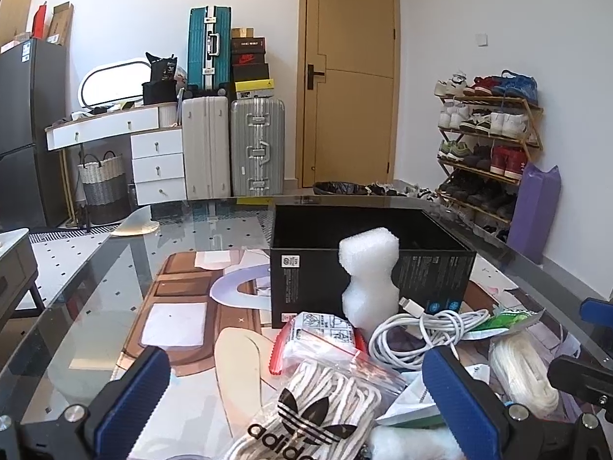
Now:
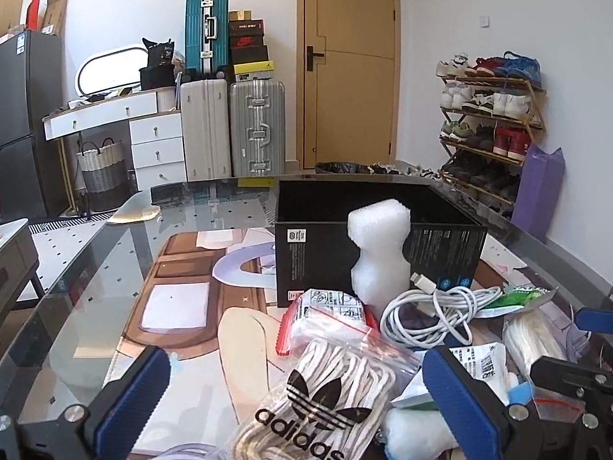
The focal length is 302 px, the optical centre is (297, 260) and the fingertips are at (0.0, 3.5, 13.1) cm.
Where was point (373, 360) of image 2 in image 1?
[361, 380]
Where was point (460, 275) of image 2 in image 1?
[449, 298]
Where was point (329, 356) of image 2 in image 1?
[319, 376]
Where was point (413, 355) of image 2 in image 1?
[400, 376]
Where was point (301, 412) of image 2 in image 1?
[291, 428]
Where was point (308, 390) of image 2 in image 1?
[297, 407]
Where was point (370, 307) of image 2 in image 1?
[359, 330]
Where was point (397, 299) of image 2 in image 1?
[386, 323]
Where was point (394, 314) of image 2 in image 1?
[382, 337]
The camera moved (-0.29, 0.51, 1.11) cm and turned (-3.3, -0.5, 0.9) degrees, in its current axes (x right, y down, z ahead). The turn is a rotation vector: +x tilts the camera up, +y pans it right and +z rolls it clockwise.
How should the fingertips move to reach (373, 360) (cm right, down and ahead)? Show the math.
In image 1: (361, 380)
Lens distortion: small
With the camera's turn undone = (361, 380) rotated by (3.3, 0.5, -0.9) degrees = (364, 359)
Shift in x = 364 - 373 = -9 px, too small to triangulate
Depth by eye ≈ 16.6 cm
Right of the camera ≈ 4.5 cm
Down from the camera ≈ 5.9 cm
From the fingertips = (right, down, depth) - fingertips = (4.5, 5.9, 16.6) - (0.0, 3.5, 13.1) = (4.5, 2.4, 3.5) cm
Would closing now pinch that exact spot? no
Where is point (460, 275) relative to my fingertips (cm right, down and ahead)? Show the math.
In image 1: (449, 298)
Lens distortion: too large to triangulate
Depth by eye ≈ 23.8 cm
Right of the camera ≈ 14.3 cm
Down from the camera ≈ 1.3 cm
From the fingertips = (right, down, depth) - fingertips = (14.3, 1.3, 23.8) - (0.0, 3.5, 13.1) = (14.3, -2.2, 10.7) cm
Would closing now pinch that exact spot? no
